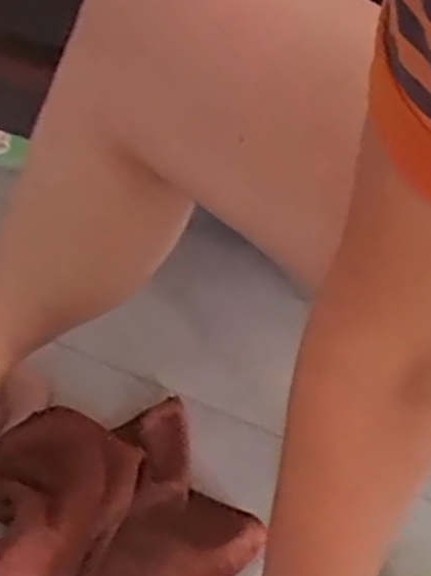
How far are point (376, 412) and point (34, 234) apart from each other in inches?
11.58

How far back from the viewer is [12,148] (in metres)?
1.009

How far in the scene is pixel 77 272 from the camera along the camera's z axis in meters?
0.537

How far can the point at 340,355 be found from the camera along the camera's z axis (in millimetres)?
320

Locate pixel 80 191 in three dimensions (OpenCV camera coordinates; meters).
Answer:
(-0.082, -0.058, 0.498)

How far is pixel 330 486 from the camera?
1.114 ft

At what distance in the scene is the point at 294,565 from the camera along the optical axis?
365 millimetres

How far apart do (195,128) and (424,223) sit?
169 millimetres

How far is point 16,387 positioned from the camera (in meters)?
0.716

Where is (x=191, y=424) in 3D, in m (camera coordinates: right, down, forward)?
(-0.020, 0.121, 0.699)

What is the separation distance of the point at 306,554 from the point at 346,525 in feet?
0.087

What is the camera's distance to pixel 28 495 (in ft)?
1.911

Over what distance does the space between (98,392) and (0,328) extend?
182 mm

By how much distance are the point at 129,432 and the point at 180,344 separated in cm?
11.4

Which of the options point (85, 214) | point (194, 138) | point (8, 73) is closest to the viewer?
point (194, 138)

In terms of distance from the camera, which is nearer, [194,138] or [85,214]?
[194,138]

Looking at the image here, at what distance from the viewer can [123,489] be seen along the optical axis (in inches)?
23.99

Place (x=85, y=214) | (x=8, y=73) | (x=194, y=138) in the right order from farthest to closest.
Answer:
(x=8, y=73)
(x=85, y=214)
(x=194, y=138)

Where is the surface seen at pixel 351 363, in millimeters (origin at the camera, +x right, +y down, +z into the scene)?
(55, 30, 317)

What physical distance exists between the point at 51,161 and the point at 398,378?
0.894 ft

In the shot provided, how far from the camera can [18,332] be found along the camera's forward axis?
0.580 m

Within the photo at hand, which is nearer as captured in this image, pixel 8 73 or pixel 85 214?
pixel 85 214

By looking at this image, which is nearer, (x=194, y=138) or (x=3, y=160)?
(x=194, y=138)
